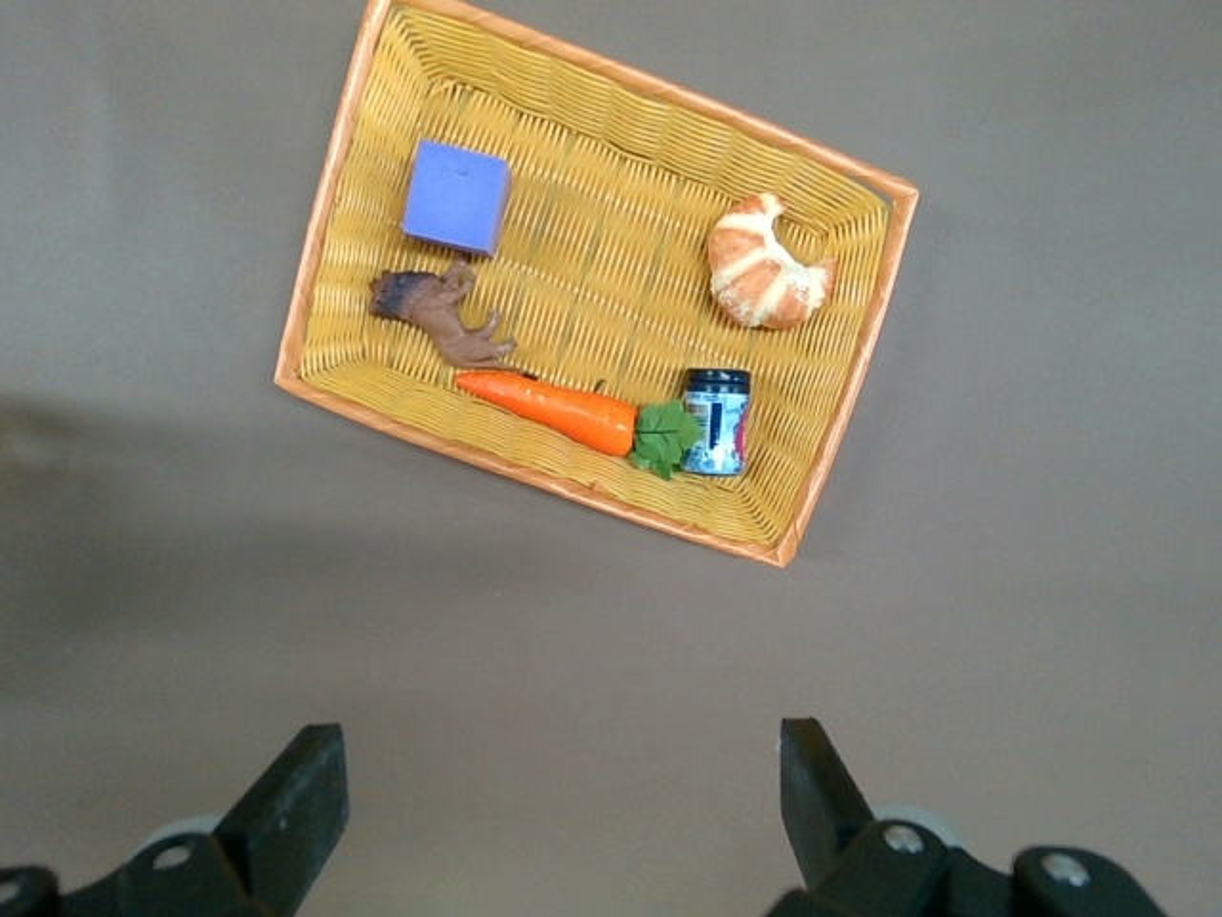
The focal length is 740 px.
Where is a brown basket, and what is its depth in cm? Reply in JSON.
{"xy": [631, 163], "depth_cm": 55.9}
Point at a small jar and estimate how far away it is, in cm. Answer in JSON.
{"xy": [715, 392], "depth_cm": 54.2}
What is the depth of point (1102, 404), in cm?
60.1
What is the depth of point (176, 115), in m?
0.548
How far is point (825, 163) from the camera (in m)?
0.510
